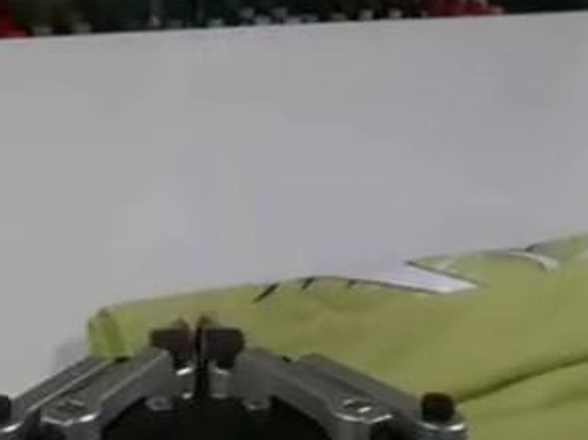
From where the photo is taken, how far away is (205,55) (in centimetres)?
52.7

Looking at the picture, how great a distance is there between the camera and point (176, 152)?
0.395 metres

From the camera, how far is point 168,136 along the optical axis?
410 mm

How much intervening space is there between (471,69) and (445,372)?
1.278 ft

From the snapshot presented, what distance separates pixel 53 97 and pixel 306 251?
20.8cm

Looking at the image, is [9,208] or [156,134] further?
[156,134]

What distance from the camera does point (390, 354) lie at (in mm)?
276

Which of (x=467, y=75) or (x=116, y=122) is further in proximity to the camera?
(x=467, y=75)

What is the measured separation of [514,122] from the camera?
0.527 metres

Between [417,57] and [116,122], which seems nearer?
[116,122]

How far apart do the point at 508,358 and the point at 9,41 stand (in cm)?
40.9

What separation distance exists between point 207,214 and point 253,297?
83 mm

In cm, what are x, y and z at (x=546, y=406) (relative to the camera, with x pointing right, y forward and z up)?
(9.0, 27.5, -6.8)

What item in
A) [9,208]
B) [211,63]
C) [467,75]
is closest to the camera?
[9,208]

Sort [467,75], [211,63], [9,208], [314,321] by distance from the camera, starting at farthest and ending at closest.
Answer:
[467,75] > [211,63] > [9,208] > [314,321]

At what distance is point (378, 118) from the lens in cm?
48.7

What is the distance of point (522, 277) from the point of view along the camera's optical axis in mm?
329

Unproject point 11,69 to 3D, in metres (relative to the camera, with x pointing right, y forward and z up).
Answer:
(-0.201, 0.444, 0.107)

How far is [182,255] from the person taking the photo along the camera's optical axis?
1.033ft

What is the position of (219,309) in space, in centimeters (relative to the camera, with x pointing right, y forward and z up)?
(-3.0, 26.8, -3.6)

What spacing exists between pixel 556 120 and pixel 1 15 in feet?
2.892

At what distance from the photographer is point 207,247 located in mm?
325

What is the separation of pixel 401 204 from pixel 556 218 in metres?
0.090
